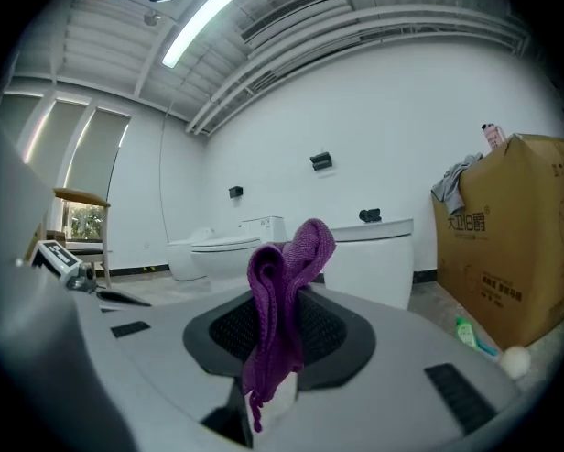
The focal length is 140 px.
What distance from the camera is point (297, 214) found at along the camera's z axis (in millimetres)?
1293

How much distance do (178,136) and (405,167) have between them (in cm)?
331.4

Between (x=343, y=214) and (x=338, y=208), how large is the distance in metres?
0.070

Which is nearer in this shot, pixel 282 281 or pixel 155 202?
pixel 282 281

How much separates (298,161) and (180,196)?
2.020m

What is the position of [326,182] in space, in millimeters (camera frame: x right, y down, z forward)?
(385, -372, 1133)

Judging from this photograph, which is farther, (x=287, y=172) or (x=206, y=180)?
(x=206, y=180)

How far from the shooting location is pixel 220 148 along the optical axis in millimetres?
2032

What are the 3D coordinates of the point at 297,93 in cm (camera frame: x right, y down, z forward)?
(17.8, -158.8, 126.7)

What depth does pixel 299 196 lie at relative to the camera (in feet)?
4.184

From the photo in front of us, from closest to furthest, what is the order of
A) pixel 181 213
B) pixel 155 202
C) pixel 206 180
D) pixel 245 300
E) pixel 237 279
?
pixel 245 300 → pixel 237 279 → pixel 155 202 → pixel 181 213 → pixel 206 180

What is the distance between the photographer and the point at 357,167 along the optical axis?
0.982 m

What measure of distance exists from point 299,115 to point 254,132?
681 mm

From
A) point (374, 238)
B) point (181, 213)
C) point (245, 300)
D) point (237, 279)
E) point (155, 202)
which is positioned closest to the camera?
point (245, 300)

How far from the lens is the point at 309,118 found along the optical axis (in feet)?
3.932

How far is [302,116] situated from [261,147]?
23.61 inches

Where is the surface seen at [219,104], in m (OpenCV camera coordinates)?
(-0.996, -1.902, 1.623)

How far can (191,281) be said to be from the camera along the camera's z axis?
1.325 metres

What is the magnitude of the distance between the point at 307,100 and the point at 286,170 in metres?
0.874

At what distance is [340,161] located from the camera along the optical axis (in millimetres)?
1061

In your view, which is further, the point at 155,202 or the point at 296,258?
the point at 155,202

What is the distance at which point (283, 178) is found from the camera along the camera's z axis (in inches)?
54.16

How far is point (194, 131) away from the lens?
6.824 feet
